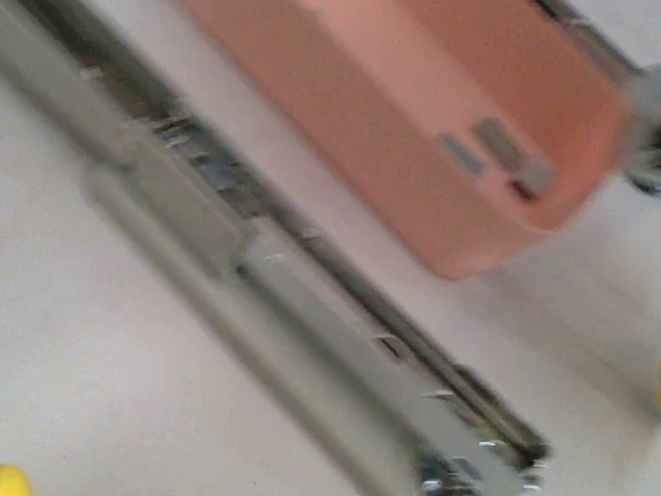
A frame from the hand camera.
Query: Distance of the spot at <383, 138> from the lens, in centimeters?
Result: 20.8
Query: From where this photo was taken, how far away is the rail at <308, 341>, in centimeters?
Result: 17.3
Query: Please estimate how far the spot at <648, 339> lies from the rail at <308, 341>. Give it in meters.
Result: 0.172
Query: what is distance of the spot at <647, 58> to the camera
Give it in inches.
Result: 17.8
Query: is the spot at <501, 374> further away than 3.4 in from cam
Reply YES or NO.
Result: YES
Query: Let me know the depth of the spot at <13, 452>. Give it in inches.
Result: 5.4
